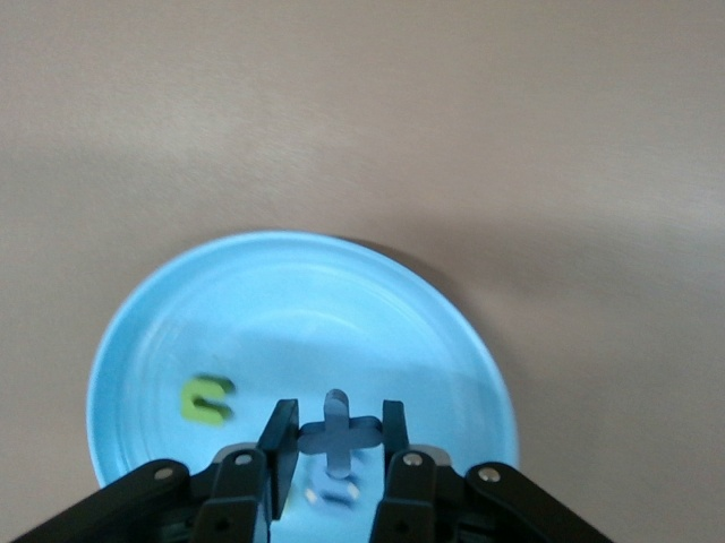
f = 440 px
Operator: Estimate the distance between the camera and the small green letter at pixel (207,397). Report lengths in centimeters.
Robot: approx. 22.1 centimeters
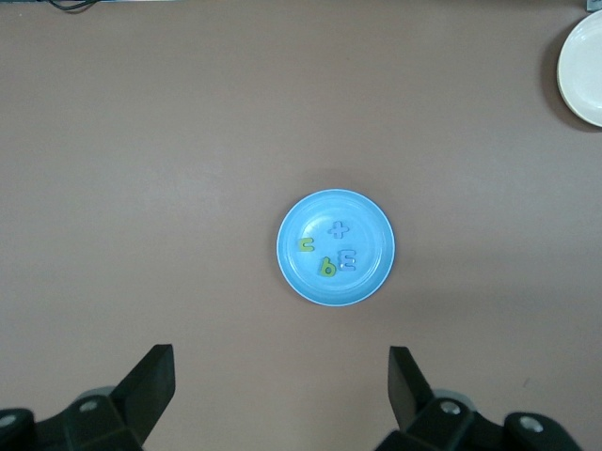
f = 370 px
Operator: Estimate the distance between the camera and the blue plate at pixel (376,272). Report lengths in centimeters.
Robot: approx. 62.7 centimeters
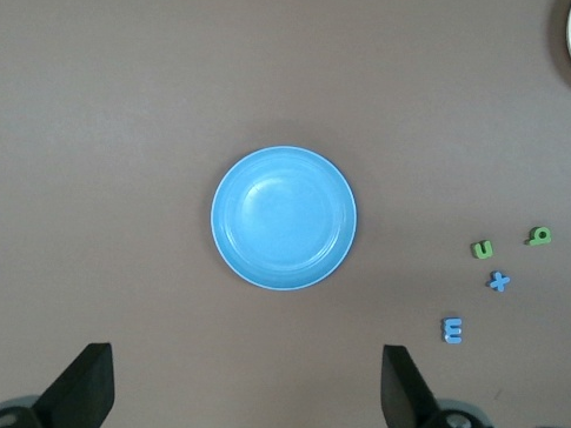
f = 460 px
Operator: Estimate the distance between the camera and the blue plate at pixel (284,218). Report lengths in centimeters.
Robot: approx. 64.9 centimeters
